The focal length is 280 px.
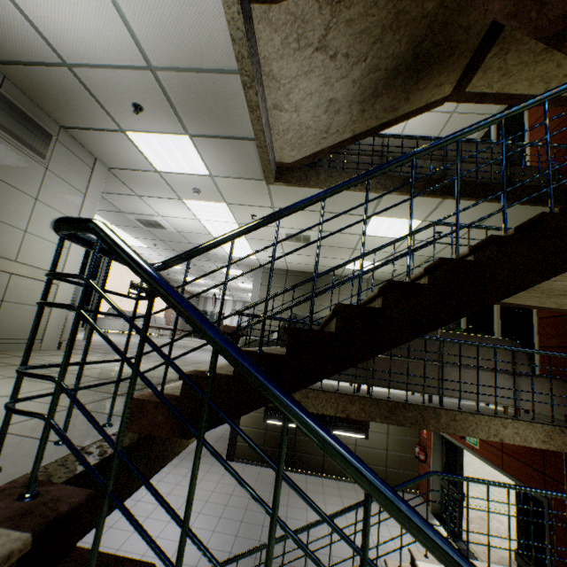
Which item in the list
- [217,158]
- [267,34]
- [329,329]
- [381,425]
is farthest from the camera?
[381,425]

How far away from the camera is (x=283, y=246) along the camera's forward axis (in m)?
8.23

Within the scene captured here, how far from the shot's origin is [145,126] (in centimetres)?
398

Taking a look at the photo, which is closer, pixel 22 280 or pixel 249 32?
pixel 249 32

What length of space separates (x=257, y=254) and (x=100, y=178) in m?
5.01

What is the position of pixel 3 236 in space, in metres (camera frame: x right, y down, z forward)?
(-3.60, -0.61, 3.65)

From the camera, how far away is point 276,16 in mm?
2607

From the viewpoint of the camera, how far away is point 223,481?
8125 millimetres

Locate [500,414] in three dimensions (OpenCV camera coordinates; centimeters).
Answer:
(317, 190, 413)

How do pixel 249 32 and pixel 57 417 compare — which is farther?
pixel 249 32

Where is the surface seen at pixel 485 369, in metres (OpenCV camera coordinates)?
(3.08, 1.31, 4.31)

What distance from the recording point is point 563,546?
162 inches

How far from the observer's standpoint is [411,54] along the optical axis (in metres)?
3.65

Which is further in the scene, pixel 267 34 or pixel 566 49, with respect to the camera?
pixel 267 34

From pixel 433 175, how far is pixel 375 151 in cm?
111

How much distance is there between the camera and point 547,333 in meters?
4.78

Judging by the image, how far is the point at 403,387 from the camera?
4.29m

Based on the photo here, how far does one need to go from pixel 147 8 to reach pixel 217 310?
2134cm

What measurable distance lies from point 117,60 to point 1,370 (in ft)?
10.9

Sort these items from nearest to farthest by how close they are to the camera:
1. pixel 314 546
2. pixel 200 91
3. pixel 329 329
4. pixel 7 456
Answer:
pixel 7 456 → pixel 329 329 → pixel 200 91 → pixel 314 546

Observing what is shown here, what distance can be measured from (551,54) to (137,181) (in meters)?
6.94

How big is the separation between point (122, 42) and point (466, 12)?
12.9 feet

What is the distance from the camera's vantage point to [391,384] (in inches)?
170
